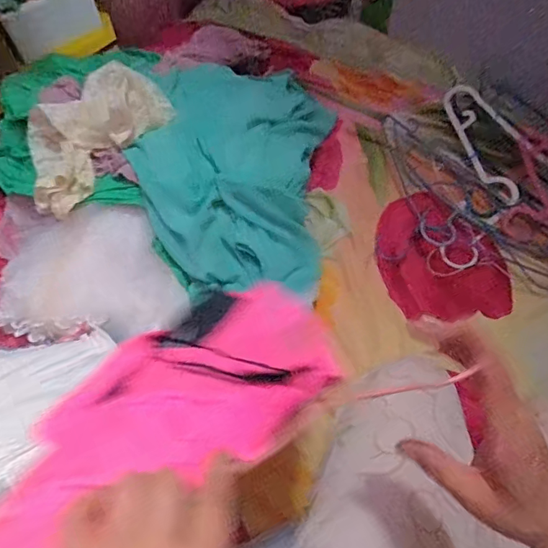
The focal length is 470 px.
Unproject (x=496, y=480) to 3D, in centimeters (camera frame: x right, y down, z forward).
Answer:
(13.7, 12.7, 28.5)

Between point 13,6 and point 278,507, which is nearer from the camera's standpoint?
point 278,507

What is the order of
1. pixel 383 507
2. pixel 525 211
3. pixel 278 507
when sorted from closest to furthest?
pixel 383 507 < pixel 278 507 < pixel 525 211

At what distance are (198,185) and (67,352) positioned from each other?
0.28 m

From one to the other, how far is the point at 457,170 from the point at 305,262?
0.32 m

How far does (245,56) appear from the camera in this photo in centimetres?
82.8

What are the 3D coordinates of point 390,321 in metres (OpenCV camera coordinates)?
(0.170, 0.070, 0.684)

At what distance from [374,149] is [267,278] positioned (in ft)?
1.07

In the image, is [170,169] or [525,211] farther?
[525,211]

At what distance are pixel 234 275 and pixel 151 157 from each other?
203 millimetres

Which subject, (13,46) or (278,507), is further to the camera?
(13,46)

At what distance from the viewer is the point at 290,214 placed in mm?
657

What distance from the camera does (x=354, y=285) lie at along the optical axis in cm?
70.2

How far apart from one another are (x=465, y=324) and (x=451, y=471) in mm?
391

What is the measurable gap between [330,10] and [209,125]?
1.315 ft

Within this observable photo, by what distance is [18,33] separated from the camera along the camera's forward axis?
158.5cm

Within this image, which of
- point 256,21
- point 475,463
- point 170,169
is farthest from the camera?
point 256,21

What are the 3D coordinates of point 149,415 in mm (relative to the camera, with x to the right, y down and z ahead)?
(-98, 112, 369)

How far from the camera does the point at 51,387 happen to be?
21.81 inches

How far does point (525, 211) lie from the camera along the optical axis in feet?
2.39

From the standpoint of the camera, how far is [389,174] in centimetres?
79.5

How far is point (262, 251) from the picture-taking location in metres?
0.65

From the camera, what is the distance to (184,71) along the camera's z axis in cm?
75.0
